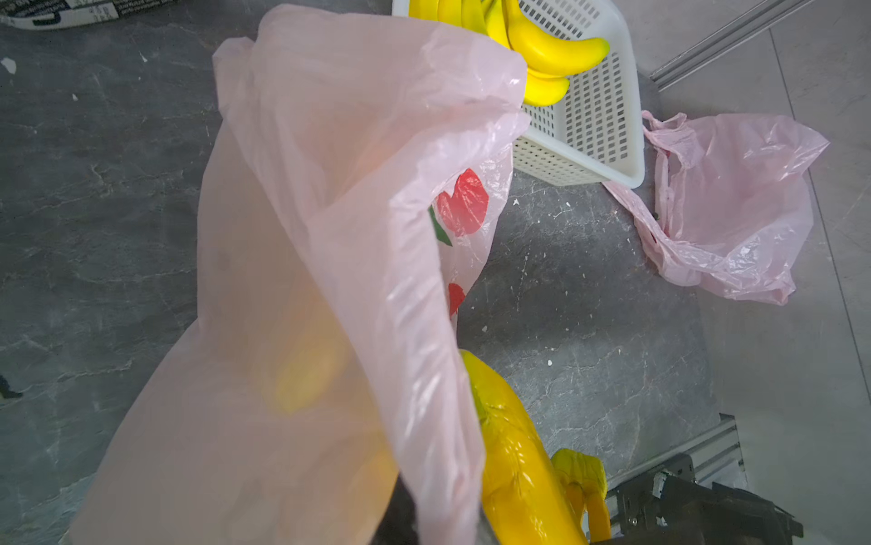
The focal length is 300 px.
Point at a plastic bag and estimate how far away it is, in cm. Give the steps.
Pixel: (724, 241)
Endpoints: (692, 285), (725, 114)
Size in the image = √((725 - 692)² + (285 - 114)²) = 174 px
Physical size ≈ 31.3 cm
Distance from the camera = focal length · physical size / size in the image = 300 · 31.3 / 174 = 54.0 cm
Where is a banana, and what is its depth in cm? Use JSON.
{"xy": [560, 57], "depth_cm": 37.2}
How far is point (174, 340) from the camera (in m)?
0.221
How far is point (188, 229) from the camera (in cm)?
23.6
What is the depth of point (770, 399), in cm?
58.2
